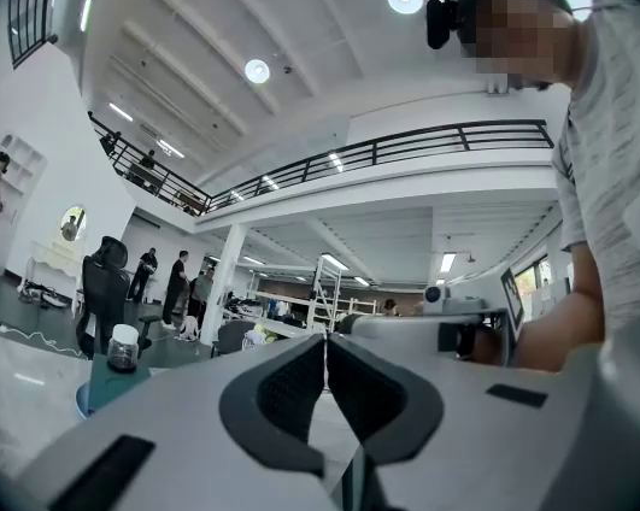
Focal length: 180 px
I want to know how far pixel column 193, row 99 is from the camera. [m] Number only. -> 3.67
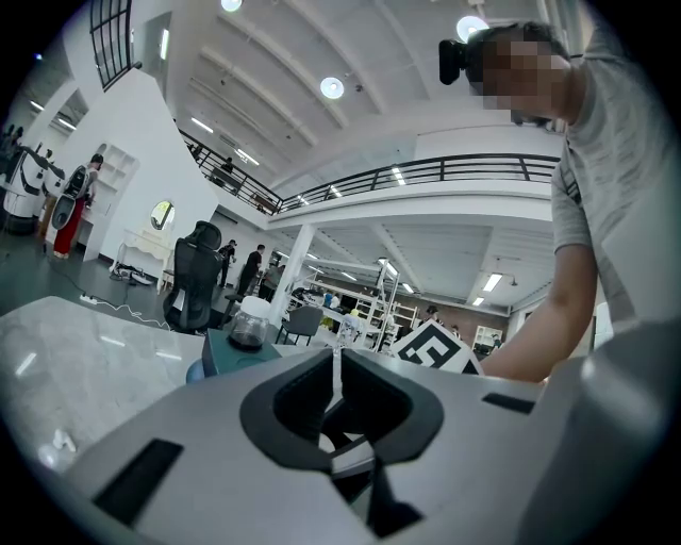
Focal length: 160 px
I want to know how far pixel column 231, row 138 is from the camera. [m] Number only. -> 4.58
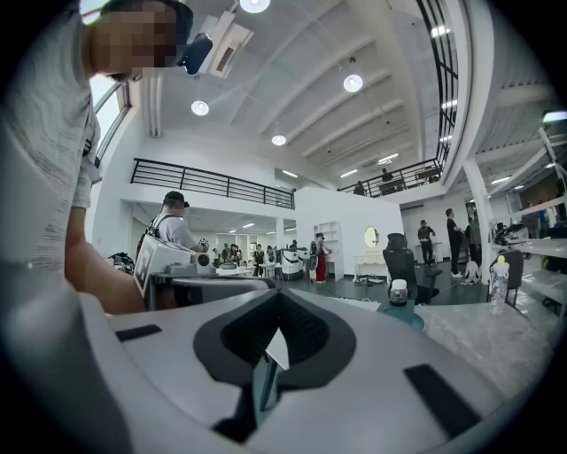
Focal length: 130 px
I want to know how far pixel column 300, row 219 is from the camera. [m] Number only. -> 5.44
